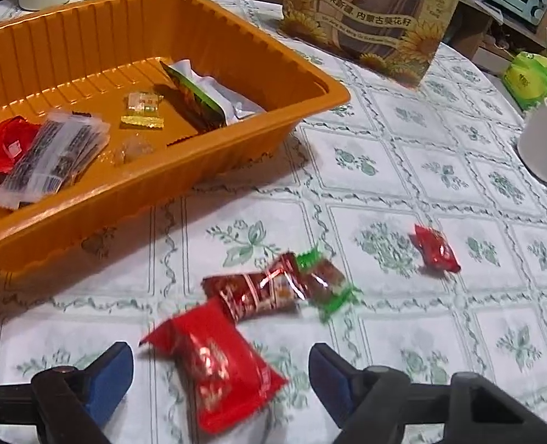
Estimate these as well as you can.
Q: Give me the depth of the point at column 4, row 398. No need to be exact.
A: The point at column 4, row 398 sits about 0.07 m away.
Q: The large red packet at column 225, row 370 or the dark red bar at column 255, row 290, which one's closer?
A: the large red packet
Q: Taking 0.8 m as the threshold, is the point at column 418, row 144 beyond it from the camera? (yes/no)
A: no
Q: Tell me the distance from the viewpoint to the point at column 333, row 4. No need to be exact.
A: I'd say 0.41 m.
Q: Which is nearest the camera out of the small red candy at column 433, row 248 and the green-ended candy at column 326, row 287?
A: The green-ended candy is closer to the camera.
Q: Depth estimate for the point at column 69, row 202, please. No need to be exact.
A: The camera is 0.15 m from the point at column 69, row 202.
